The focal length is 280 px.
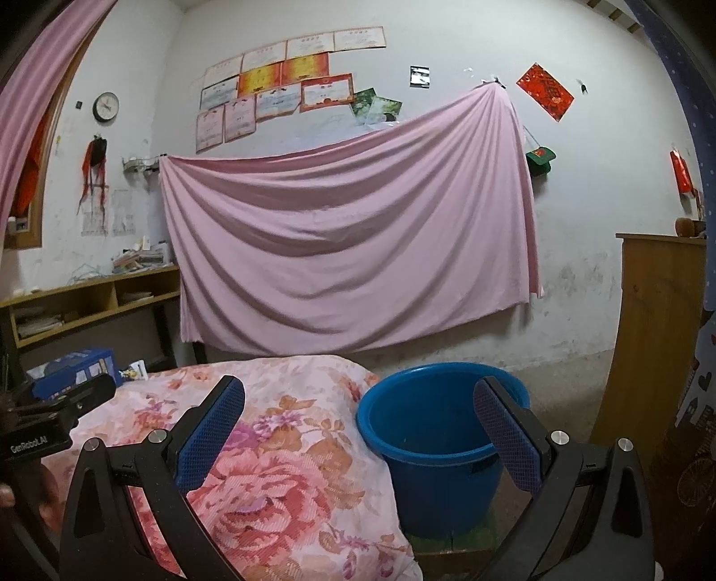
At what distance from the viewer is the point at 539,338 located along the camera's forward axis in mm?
1206

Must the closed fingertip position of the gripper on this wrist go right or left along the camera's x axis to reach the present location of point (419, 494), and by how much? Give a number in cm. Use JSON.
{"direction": "right", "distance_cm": 8.5}

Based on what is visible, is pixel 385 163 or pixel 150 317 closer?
pixel 385 163

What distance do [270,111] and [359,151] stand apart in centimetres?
56.6

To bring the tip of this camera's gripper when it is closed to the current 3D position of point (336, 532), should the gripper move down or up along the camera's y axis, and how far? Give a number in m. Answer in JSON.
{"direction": "down", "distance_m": 0.149}

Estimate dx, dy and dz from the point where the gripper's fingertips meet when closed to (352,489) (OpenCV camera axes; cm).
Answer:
(-0.4, 14.8, 9.1)

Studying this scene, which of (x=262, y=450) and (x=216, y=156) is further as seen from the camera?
(x=216, y=156)

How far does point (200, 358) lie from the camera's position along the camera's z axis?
1.385 meters

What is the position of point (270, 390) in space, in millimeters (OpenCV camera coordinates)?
(-131, 144, 400)

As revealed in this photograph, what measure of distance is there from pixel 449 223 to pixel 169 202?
1410 mm

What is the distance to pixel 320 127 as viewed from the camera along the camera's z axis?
114.7 centimetres

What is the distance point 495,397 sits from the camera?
3.45 inches

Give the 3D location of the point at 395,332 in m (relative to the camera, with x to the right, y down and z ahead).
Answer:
(0.179, 0.149, 1.199)

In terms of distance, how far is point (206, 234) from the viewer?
1.196 meters

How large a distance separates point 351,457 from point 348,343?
37.21 inches

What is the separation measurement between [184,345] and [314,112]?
4.919 feet

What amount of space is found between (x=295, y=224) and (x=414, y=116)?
778 mm

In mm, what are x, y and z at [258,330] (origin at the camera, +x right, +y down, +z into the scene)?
(-449, 147, 1228)

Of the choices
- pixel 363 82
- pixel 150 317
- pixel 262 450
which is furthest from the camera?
pixel 150 317

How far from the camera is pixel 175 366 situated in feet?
4.774

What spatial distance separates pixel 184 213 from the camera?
46.42 inches

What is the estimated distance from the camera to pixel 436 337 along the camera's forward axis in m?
1.266

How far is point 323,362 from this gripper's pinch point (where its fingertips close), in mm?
363

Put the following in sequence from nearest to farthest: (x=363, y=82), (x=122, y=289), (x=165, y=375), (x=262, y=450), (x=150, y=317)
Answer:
(x=262, y=450)
(x=165, y=375)
(x=122, y=289)
(x=363, y=82)
(x=150, y=317)

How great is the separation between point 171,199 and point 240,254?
549mm

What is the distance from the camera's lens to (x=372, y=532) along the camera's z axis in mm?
177

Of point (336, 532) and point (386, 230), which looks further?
point (386, 230)
